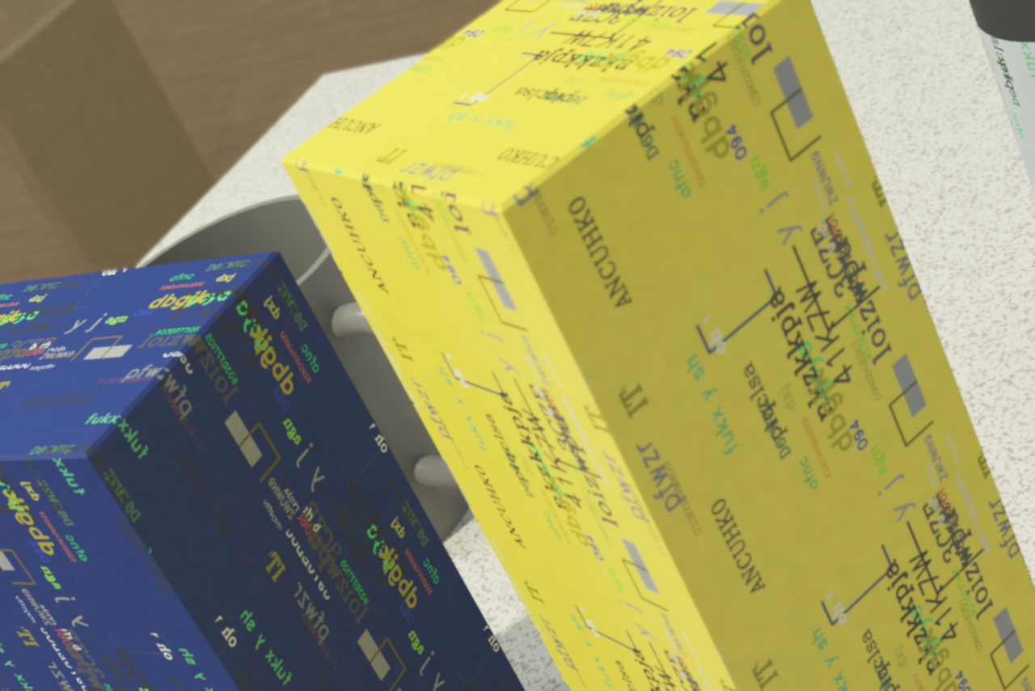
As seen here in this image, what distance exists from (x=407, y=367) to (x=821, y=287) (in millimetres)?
74

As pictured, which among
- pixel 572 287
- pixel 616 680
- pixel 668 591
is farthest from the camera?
pixel 616 680

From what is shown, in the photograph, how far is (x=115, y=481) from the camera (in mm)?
367

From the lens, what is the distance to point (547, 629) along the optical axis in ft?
1.19

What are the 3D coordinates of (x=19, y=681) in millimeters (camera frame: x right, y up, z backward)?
(-110, -74, -433)

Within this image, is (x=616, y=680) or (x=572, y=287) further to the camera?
(x=616, y=680)

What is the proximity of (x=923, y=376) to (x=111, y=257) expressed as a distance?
284.0 centimetres

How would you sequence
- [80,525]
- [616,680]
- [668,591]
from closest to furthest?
1. [668,591]
2. [616,680]
3. [80,525]

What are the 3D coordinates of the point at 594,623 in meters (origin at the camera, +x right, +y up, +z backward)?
(0.013, -0.048, -0.341)

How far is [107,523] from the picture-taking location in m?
0.37

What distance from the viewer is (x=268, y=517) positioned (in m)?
0.40

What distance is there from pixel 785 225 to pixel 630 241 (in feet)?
0.10

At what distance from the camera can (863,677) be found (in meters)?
0.33

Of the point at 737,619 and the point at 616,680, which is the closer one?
the point at 737,619

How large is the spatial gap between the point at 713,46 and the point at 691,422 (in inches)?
2.20

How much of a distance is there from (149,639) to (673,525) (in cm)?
14.3

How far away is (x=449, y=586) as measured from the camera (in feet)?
1.45

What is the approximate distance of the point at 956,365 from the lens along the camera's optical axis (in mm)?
571

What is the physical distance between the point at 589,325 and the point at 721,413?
3.0 centimetres

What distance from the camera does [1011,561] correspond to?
34.0 cm

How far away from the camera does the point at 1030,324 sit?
572 millimetres

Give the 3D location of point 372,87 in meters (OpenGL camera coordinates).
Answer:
(-0.073, 0.130, -0.987)

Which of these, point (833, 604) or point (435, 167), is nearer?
point (435, 167)
